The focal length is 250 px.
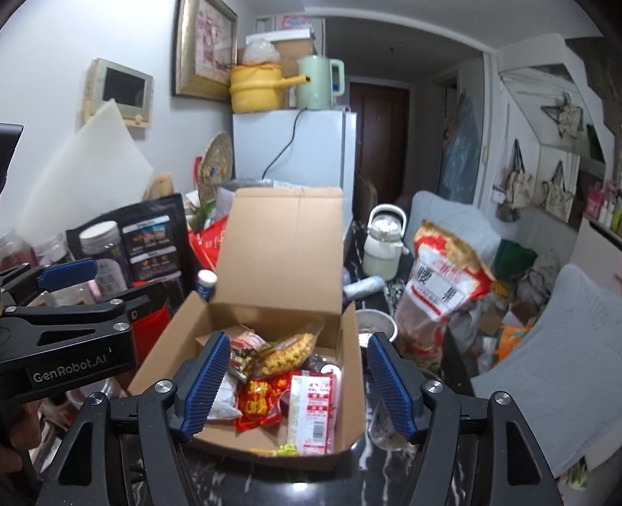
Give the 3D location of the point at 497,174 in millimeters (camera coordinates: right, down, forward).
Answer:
(1423, -618, 1481)

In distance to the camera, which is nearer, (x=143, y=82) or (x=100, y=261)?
(x=100, y=261)

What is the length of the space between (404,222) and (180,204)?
20.33 inches

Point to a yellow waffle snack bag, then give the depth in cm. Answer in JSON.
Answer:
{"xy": [290, 350], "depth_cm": 35.1}

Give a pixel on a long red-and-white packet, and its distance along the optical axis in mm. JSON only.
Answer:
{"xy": [314, 410], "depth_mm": 286}

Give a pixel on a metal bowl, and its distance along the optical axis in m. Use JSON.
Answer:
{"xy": [376, 321], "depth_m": 0.472}

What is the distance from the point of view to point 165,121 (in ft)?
1.983

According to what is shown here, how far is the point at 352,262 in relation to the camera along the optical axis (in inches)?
29.22

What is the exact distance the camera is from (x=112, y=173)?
0.404 metres

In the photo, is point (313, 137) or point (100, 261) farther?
point (313, 137)

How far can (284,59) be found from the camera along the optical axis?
0.918m

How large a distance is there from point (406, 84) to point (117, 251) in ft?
13.343

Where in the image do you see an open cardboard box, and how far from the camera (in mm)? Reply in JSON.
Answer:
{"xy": [281, 249], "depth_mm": 457}

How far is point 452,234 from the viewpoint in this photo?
0.357m

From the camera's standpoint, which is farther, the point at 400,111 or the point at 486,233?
the point at 400,111

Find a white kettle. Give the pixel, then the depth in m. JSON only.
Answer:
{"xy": [384, 241], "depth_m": 0.606}

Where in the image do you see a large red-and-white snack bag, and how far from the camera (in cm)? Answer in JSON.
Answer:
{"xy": [444, 282], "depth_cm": 35.8}

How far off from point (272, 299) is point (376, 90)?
3.863 meters

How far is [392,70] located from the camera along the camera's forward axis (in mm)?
2512

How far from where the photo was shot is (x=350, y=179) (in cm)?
102.9

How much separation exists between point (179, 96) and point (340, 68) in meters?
0.655

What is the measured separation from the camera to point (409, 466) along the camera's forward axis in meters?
0.236

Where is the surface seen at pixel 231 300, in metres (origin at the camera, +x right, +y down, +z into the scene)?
(-0.138, 0.082, 0.418)
